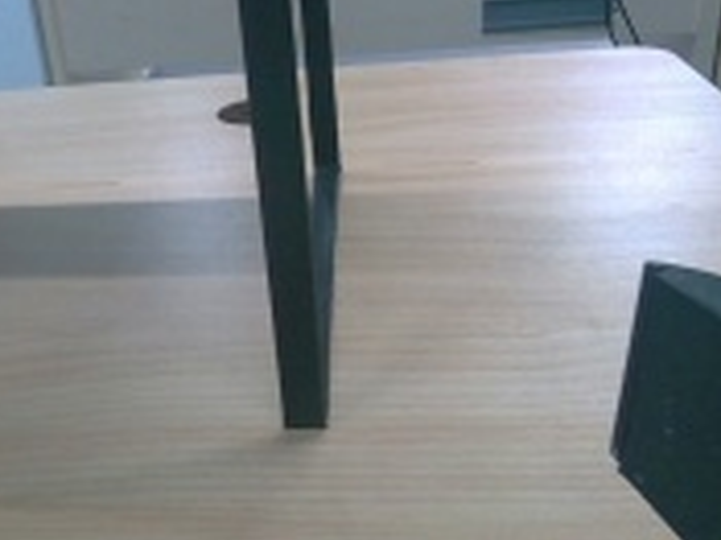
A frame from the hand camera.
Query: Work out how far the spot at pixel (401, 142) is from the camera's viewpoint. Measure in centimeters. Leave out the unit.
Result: 49.2
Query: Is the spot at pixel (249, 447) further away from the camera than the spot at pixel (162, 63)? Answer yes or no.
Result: no
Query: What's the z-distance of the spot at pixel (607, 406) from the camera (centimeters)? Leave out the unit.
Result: 26.6
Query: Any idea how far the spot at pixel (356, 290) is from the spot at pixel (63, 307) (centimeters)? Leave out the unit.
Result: 11.2
